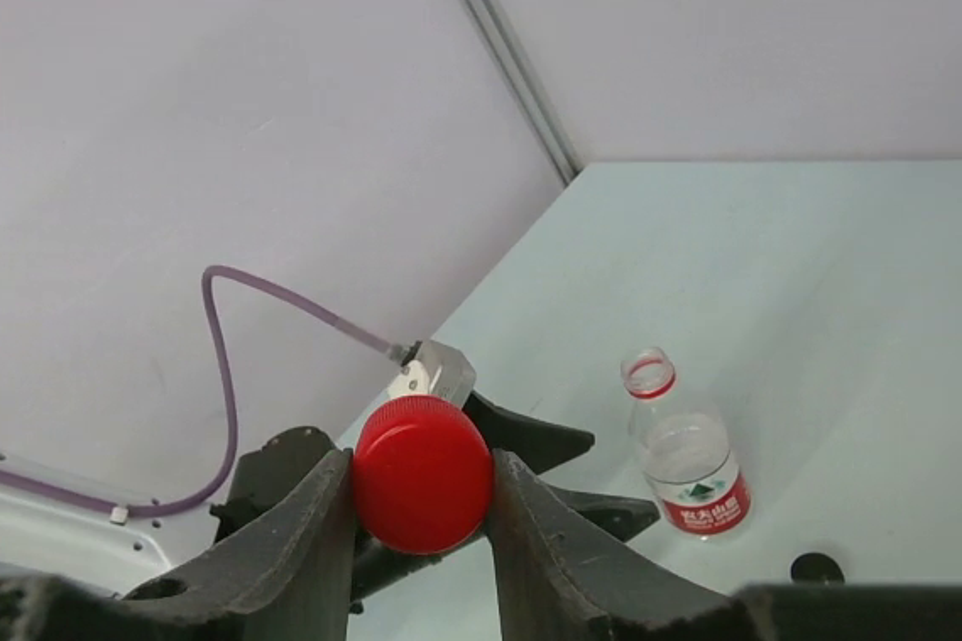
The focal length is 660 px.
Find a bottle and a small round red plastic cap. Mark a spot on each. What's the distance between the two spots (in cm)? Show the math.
Bottle: at (694, 472), depth ≈ 43.4 cm
Small round red plastic cap: at (423, 459), depth ≈ 13.2 cm
Gap in the image plane ≈ 18.0 cm
Depth gap = 43.4 - 13.2 = 30.2 cm
Straight-line distance = sqrt(gap in the image plane^2 + depth gap^2) = sqrt(18.0^2 + 30.2^2) = 35.2 cm
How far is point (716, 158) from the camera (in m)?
0.794
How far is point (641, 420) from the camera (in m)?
0.421
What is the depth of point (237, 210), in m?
0.770
